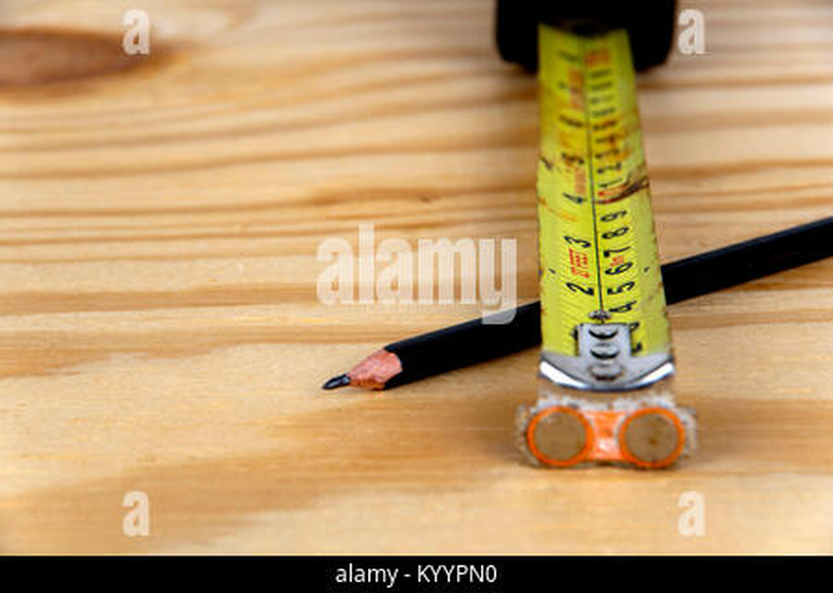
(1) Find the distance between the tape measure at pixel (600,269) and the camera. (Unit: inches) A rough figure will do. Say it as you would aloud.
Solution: eleven inches
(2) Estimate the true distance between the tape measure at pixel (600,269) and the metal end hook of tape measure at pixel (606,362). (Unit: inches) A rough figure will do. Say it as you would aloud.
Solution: one inch
